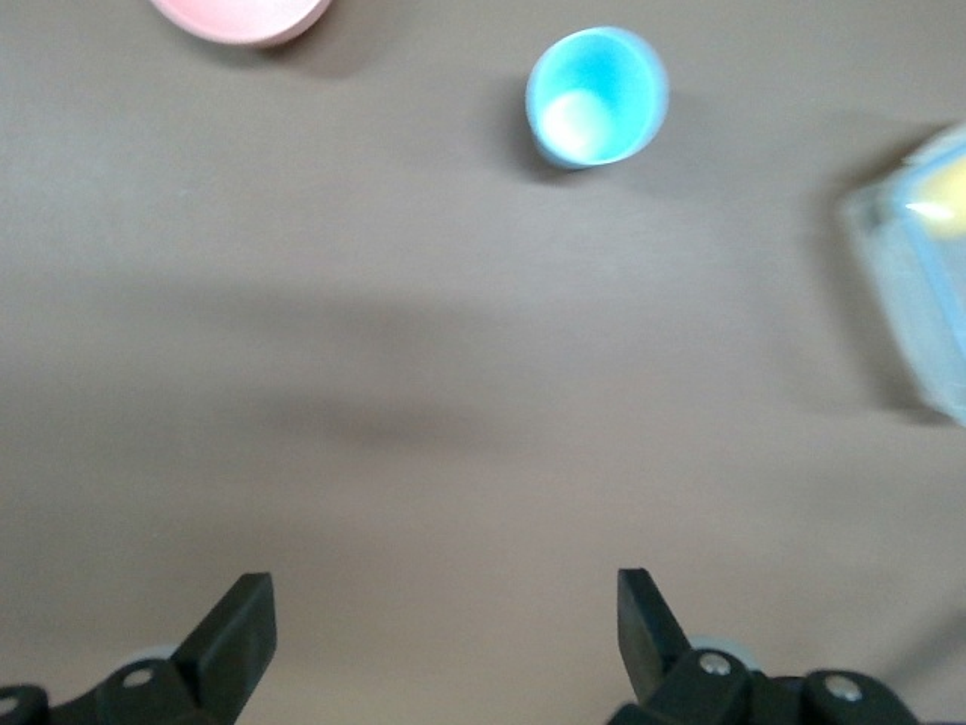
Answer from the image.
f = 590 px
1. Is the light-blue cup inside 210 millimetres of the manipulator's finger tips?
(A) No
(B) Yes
A
